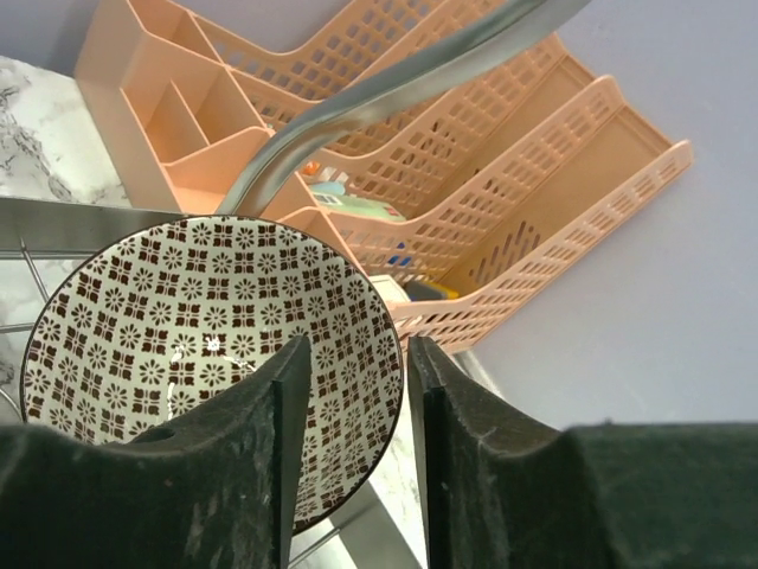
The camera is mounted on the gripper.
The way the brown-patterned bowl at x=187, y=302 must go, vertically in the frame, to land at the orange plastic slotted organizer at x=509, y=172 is up.
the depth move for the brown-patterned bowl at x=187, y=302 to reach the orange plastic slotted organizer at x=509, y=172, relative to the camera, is farther
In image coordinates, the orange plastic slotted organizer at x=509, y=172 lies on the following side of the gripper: right.
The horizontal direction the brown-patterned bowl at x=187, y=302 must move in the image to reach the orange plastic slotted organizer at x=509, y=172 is right.
